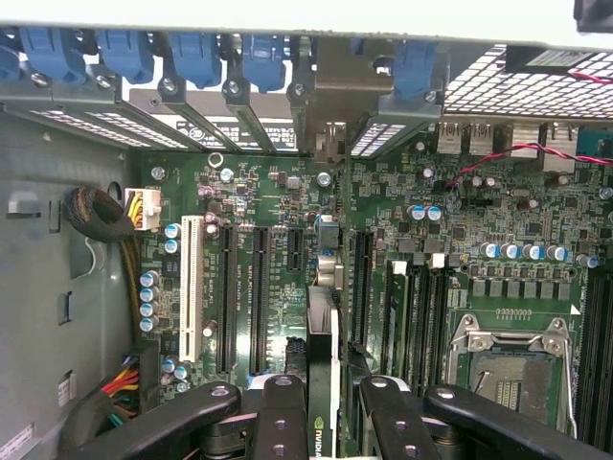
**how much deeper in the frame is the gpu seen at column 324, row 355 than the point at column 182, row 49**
About 2.8 cm

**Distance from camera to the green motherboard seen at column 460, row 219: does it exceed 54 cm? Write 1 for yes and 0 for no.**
0

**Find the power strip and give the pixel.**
I can't find the power strip in this picture.

